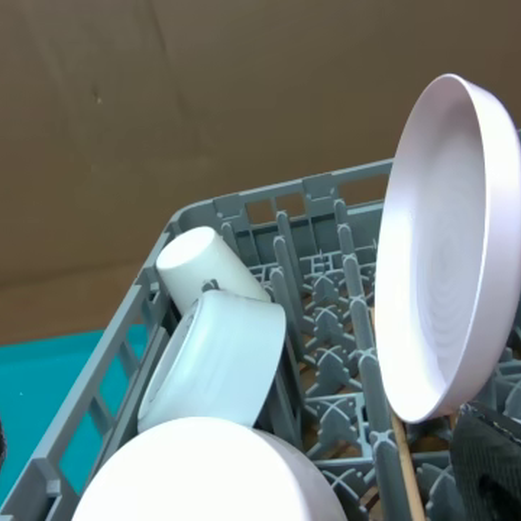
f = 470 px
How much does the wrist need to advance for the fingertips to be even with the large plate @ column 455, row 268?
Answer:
~162 mm.
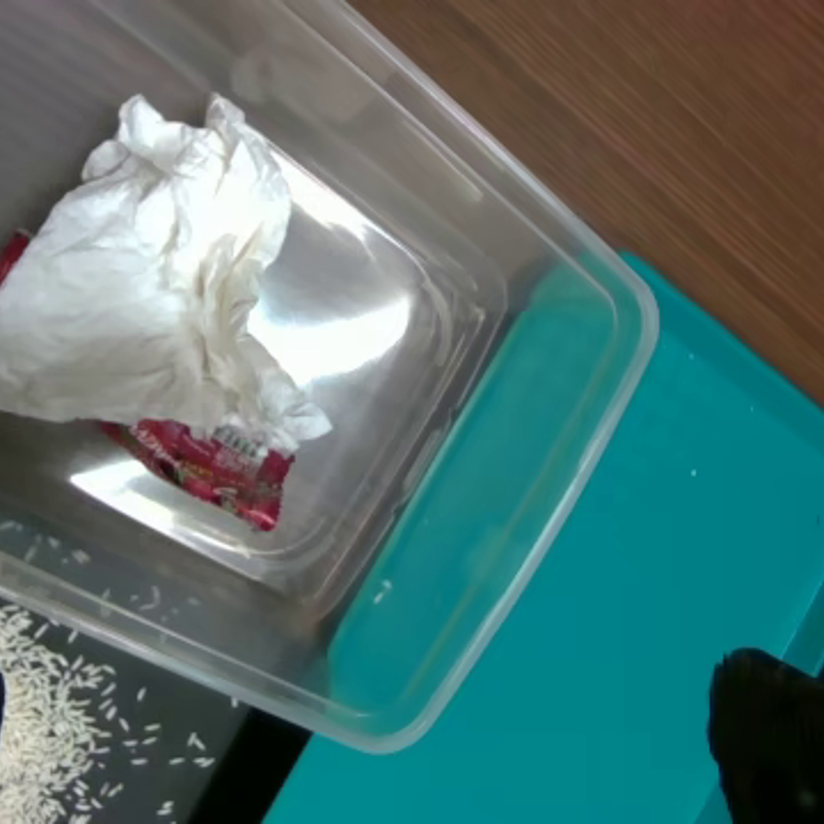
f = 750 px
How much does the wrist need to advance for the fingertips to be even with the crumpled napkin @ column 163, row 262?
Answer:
~185 mm.
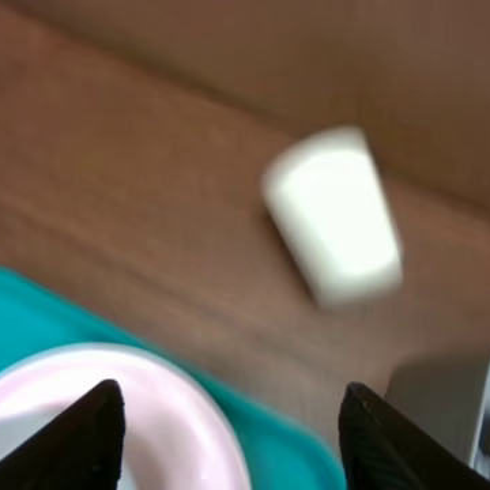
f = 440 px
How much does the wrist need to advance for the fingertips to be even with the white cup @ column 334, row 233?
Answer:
~183 mm.
